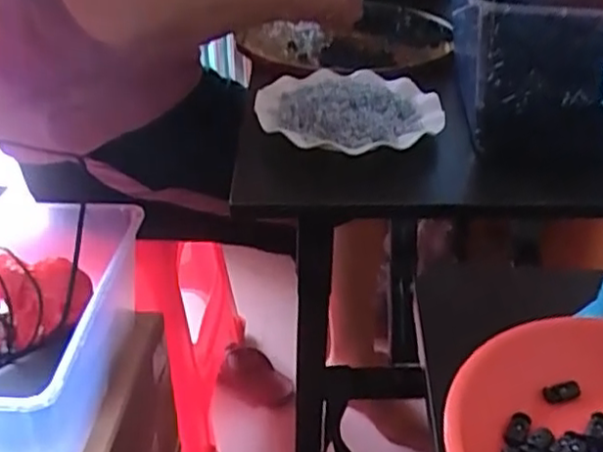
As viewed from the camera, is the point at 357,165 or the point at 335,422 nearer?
the point at 357,165

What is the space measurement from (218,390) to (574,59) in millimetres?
1039

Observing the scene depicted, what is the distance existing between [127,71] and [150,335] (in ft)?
1.054

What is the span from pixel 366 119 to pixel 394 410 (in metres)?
0.663

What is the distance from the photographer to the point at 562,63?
0.621 metres

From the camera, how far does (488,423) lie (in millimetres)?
360

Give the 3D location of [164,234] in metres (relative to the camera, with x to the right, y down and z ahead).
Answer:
(-0.207, 0.013, 1.055)

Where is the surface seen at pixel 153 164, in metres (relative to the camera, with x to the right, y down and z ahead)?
(-0.193, -0.080, 0.906)

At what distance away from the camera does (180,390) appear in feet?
3.973

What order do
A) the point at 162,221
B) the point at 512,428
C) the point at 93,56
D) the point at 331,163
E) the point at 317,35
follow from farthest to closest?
the point at 162,221 > the point at 317,35 > the point at 93,56 > the point at 331,163 > the point at 512,428

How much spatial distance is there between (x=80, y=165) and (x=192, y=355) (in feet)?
1.680

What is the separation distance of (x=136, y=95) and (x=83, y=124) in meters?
0.153

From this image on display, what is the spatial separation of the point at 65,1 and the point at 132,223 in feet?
0.804

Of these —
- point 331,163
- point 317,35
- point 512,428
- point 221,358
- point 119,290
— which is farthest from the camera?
point 221,358

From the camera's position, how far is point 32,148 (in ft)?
2.894

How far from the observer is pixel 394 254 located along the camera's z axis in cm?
71.0

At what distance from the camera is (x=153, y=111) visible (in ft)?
2.928

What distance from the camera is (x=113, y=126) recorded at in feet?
3.107

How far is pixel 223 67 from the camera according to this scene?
1.213m

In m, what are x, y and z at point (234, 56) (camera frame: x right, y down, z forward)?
(-0.111, -0.284, 1.147)

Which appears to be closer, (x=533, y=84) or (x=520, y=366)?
(x=520, y=366)

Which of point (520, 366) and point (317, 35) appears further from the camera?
point (317, 35)

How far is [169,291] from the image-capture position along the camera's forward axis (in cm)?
116.4
